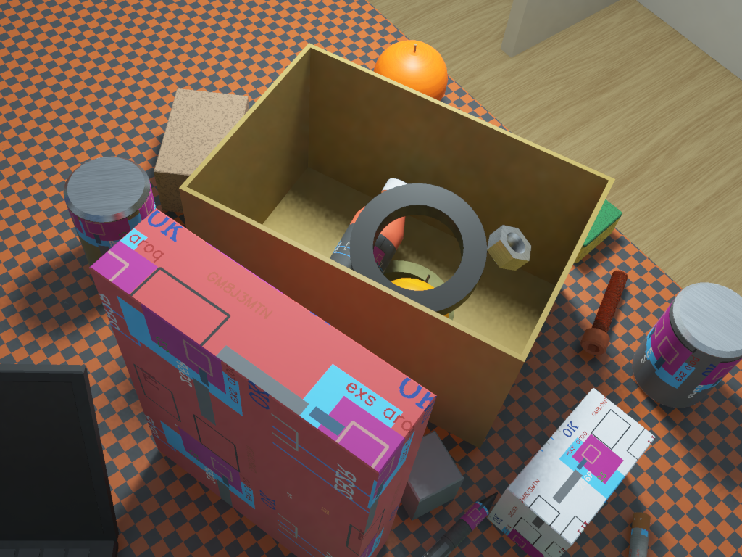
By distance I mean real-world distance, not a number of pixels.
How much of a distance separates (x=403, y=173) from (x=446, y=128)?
3.58 inches

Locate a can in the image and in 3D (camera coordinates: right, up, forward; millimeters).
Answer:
[690,346], at (268, -57, 690)

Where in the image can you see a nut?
(509, 248)

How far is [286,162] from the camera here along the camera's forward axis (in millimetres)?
828

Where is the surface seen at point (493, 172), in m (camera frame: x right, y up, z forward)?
(0.112, 0.097, 0.755)

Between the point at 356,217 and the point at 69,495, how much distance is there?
336 millimetres

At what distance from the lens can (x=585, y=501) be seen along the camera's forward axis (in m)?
0.636

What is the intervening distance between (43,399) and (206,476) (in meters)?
0.162

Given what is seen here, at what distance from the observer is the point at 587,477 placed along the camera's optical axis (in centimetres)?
64.7

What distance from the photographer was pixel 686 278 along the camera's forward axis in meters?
1.797

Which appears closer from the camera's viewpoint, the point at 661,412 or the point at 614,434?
the point at 614,434

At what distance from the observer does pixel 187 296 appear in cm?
46.7

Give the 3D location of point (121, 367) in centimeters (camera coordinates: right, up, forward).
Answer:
(-22.7, -8.1, 75.2)

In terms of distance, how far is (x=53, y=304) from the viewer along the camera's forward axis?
78.1 cm

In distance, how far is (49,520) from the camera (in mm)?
638

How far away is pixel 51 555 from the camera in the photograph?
0.647 meters

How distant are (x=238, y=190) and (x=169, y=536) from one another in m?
0.304

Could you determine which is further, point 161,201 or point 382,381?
point 161,201

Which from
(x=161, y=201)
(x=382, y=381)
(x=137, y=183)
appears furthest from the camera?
(x=161, y=201)
